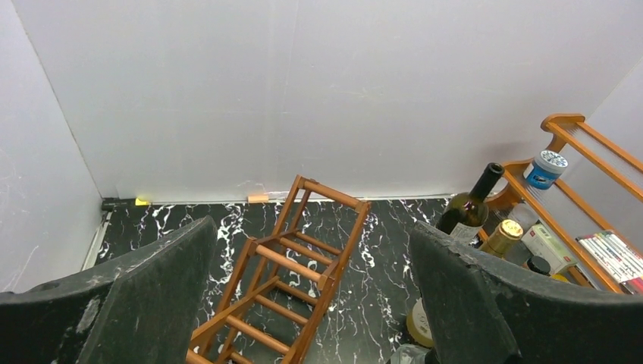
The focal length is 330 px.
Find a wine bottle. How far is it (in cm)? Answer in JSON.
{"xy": [465, 214], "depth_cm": 61.2}
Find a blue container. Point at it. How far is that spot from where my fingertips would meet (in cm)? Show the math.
Where the fingertips would meet: at (310, 224), depth: about 14.9 cm
Blue container: at (547, 166), depth: about 72.8 cm
Ahead = object depth - fingertip depth = 72.8 - 14.9 = 57.9 cm
Right of the fingertips: about 52.4 cm
Down from the fingertips: about -6.0 cm
Straight-line distance = sqrt(ahead^2 + right^2 + down^2) = sqrt(57.9^2 + 52.4^2 + (-6.0)^2) = 78.3 cm
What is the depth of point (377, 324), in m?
0.63
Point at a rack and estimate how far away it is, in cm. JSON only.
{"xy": [619, 166], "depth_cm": 65.8}
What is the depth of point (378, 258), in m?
0.75
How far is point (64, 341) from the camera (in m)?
0.06
